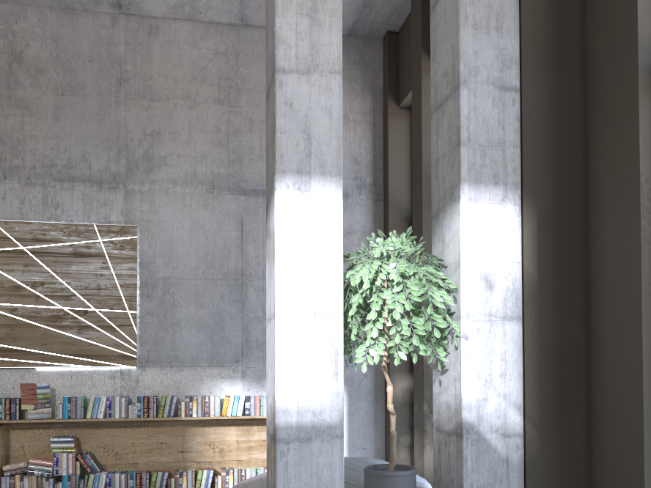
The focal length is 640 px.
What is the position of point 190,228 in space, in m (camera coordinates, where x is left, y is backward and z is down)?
(1.47, -7.11, -0.16)

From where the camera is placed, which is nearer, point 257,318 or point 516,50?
point 516,50

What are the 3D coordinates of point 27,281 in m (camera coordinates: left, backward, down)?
(3.08, -6.62, 0.38)

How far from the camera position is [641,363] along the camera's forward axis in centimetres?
356

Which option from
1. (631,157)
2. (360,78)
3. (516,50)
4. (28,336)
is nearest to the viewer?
(631,157)

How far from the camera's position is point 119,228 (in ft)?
22.8

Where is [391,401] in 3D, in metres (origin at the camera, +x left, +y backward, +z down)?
(-0.42, -3.98, 0.99)

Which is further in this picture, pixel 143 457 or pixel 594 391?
pixel 143 457

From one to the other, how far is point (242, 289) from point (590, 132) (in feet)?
13.2

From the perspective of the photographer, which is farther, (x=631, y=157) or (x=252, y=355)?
(x=252, y=355)

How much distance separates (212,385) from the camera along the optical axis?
6.84m

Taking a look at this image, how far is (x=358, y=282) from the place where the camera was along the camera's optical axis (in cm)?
388

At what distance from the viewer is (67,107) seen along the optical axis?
7.10 meters

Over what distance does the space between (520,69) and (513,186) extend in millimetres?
751

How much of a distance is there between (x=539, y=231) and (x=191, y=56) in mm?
4784

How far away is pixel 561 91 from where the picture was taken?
433 centimetres

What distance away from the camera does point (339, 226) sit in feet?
12.7

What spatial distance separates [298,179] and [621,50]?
2039mm

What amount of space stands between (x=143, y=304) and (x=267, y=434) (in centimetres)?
335

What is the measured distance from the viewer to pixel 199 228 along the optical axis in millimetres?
7135

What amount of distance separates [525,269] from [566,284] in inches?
11.6

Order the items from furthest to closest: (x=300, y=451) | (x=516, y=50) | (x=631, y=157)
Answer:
(x=516, y=50) → (x=631, y=157) → (x=300, y=451)

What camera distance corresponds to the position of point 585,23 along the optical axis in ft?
14.6
